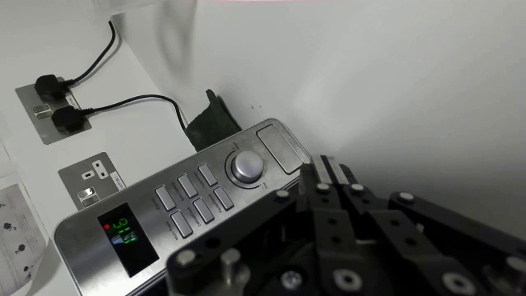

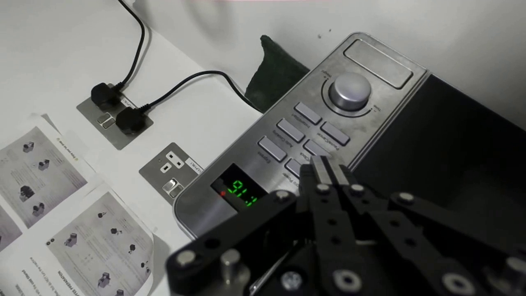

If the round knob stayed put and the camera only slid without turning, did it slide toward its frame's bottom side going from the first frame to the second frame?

Yes

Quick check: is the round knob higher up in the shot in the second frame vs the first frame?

Yes

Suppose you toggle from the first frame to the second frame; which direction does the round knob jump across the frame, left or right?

Right

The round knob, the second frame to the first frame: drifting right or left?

Left

